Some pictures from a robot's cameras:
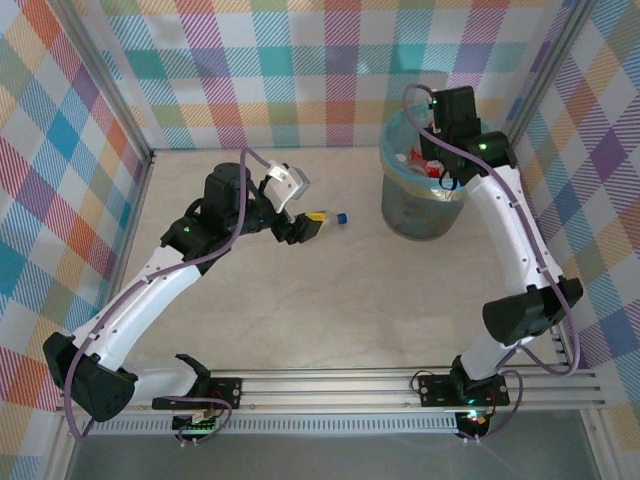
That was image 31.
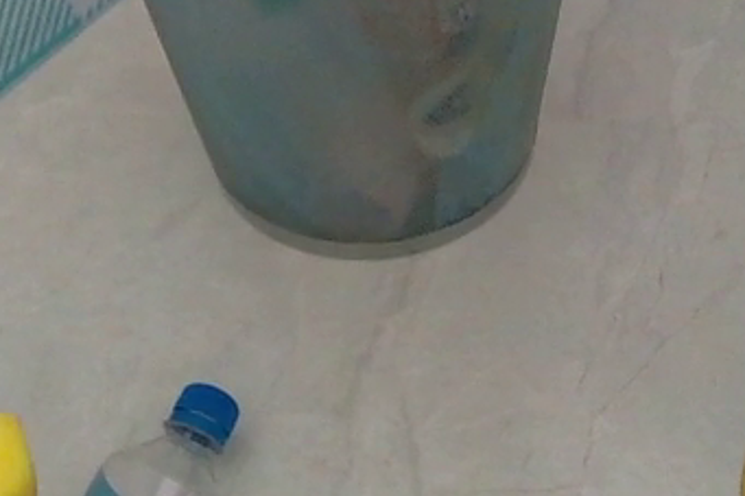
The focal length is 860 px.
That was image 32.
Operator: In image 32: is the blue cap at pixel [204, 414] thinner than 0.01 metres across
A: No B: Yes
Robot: A
